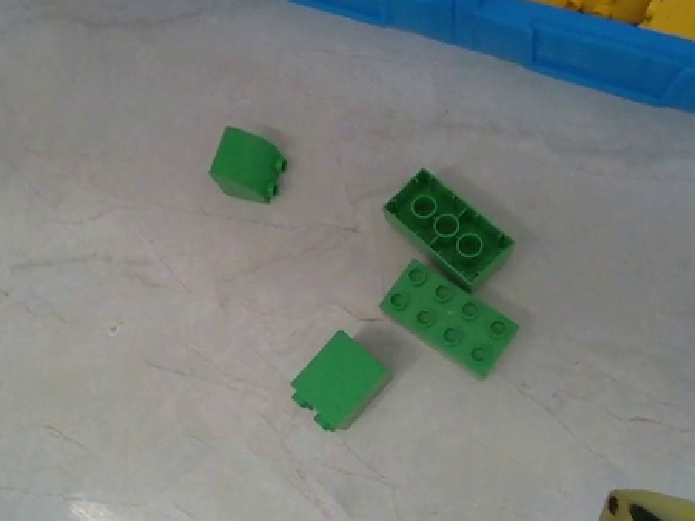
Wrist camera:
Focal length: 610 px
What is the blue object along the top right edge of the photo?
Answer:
A blue plastic bin
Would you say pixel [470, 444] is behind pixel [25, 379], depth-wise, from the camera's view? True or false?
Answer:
False.
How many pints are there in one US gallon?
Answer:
Eight pints
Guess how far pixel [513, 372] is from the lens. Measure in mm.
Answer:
316 mm.
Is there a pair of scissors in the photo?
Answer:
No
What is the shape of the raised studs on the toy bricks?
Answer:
The raised studs are round.
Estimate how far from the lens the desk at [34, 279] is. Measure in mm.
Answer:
382 mm.
